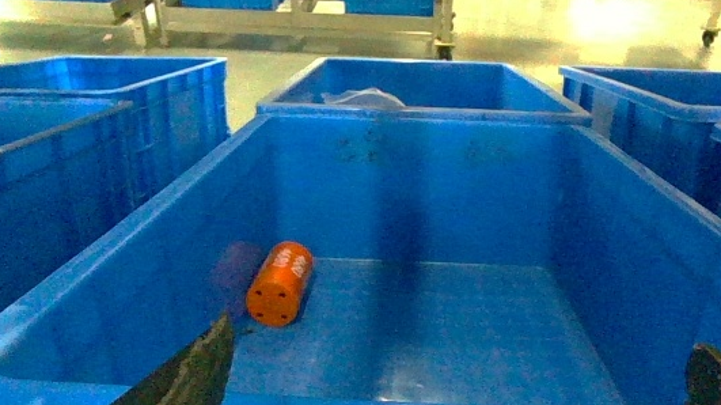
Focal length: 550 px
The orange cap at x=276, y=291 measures 4.1cm across.
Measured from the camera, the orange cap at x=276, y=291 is 45.4cm away.
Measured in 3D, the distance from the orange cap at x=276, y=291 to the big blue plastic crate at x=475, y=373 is 17.5cm.
